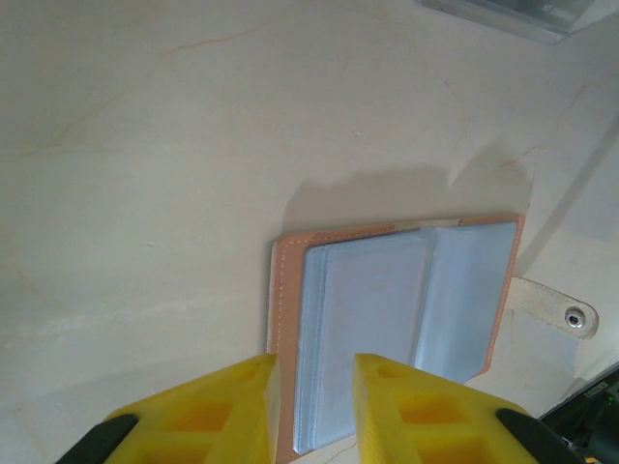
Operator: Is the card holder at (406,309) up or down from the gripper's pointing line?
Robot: down
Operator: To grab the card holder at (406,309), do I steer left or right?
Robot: right
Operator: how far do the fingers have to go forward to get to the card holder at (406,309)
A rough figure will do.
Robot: 73 mm
